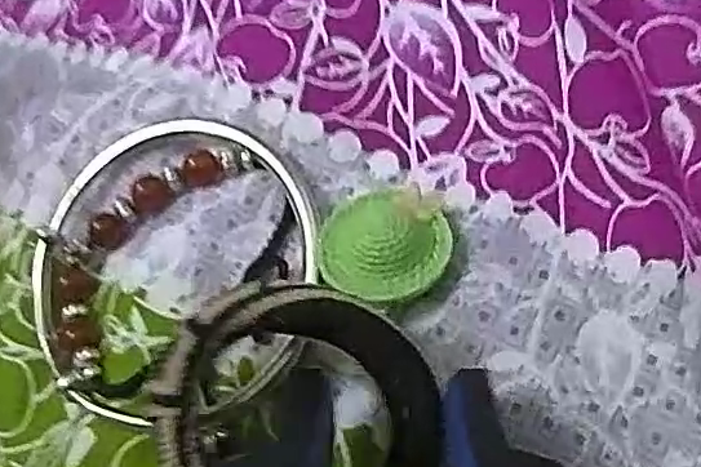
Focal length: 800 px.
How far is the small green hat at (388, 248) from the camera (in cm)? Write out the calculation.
Real span ≈ 2.6 cm
Edges: (320, 248), (457, 248)
Span in pixels = 457 − 320 = 137 px
Depth = focal length × real span ÷ span in pixels = 800 × 2.6 ÷ 137 = 15.2 cm
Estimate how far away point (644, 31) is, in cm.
13.4
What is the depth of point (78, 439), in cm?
14.1
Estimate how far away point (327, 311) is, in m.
0.122
